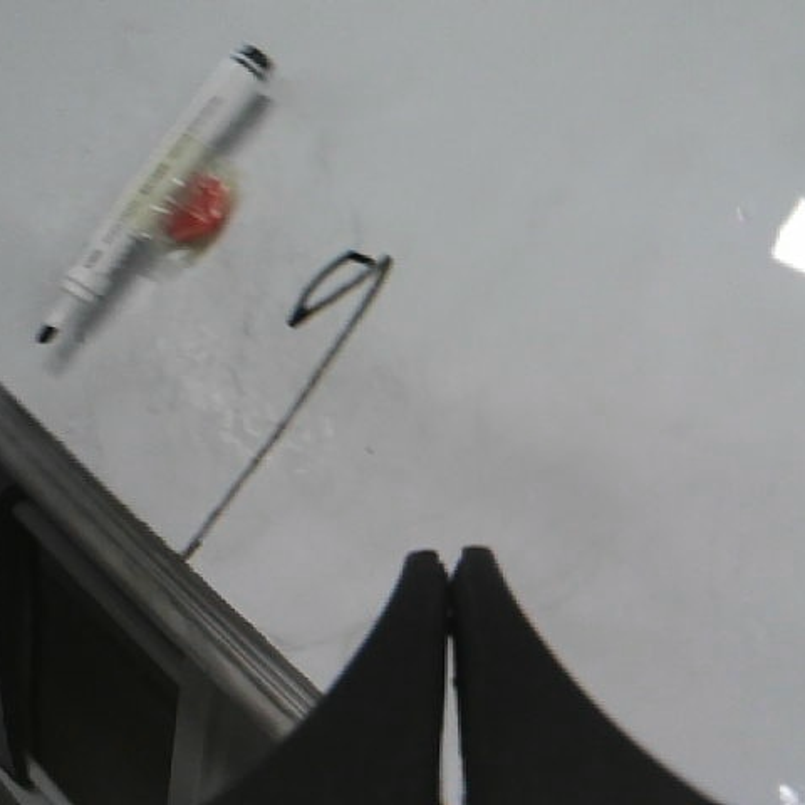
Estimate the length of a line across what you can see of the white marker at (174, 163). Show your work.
Real size ≈ 14.3 cm
Opposite edges: (37, 337), (261, 54)
Size in the image = sqrt((261 - 37)^2 + (337 - 54)^2) = 361 px
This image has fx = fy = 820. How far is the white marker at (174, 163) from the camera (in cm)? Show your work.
Depth = focal length * real size / size in the image = 820 * 14.3 / 361 = 32.5 cm
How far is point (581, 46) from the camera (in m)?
0.307
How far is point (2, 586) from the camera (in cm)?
49.3
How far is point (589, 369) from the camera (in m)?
0.268
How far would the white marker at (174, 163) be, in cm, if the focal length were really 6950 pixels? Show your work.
Depth = focal length * real size / size in the image = 6950 * 14.3 / 361 = 275.3 cm
